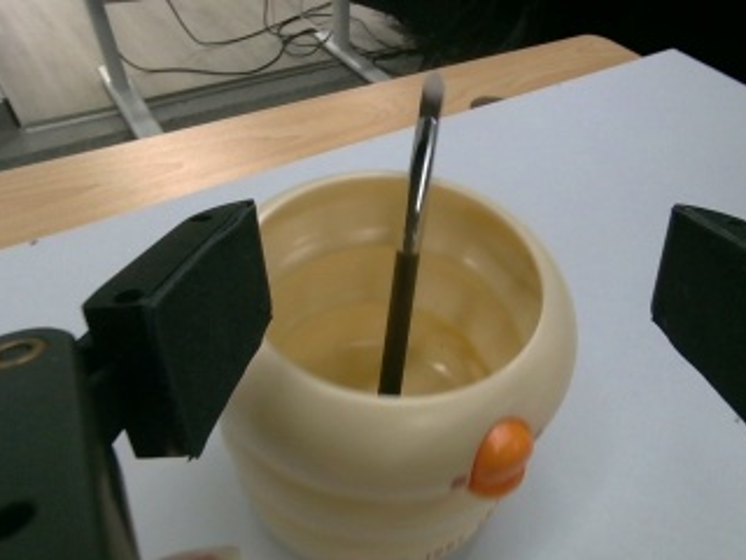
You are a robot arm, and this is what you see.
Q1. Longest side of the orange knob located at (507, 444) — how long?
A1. 1.9 centimeters

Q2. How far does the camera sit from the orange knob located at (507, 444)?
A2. 11.0 centimeters

